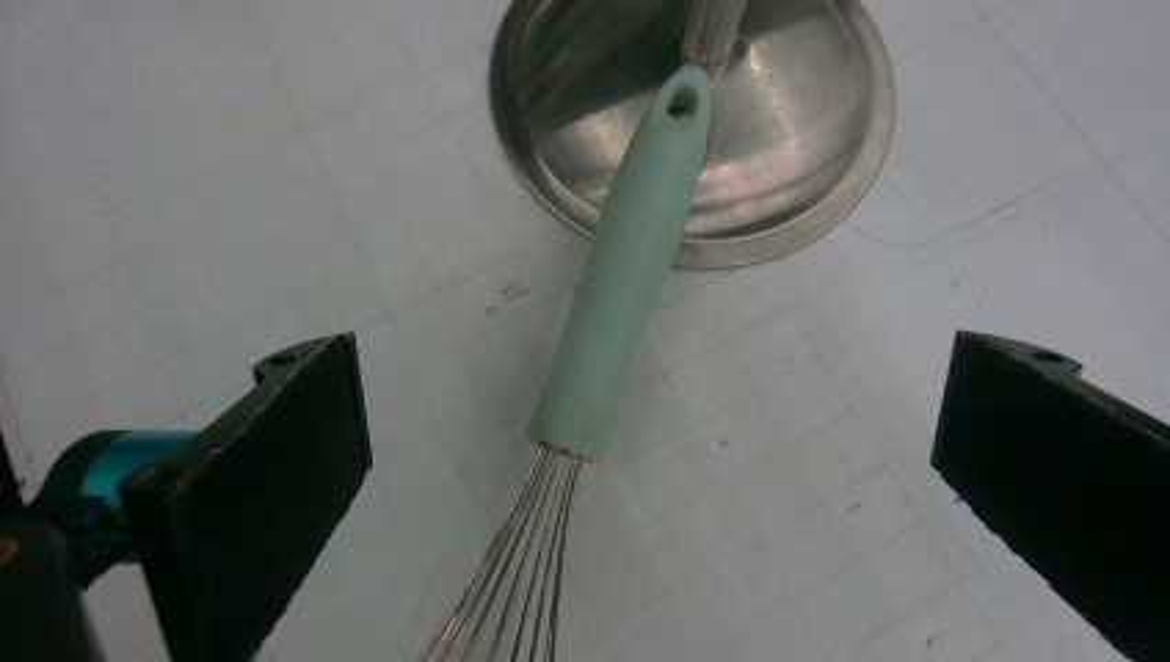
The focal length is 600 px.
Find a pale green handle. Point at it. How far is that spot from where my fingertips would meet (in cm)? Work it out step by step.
Where the fingertips would meet: pixel (631, 365), depth ≈ 11.2 cm
Pale green handle: pixel (655, 180), depth ≈ 16.7 cm
Forward = object depth − fingertip depth = 16.7 − 11.2 = 5.5 cm
Right of the fingertips ≈ 1.1 cm
Down from the fingertips ≈ -4.8 cm
Straight-line distance = √(forward² + right² + down²) = √(5.5² + 1.1² + (-4.8)²) = 7.4 cm
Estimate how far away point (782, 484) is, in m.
0.185
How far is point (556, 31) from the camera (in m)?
0.217
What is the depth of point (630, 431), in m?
0.186
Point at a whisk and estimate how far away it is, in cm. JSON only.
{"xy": [498, 627], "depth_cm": 17.0}
